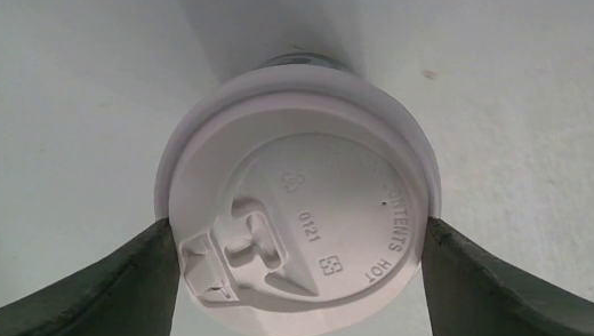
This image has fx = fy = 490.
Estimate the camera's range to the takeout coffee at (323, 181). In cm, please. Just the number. 13
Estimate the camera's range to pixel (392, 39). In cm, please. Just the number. 22
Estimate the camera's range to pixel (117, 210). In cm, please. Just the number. 27
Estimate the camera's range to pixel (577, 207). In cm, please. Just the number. 25
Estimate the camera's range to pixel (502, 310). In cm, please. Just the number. 9
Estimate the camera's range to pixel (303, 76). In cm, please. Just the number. 13
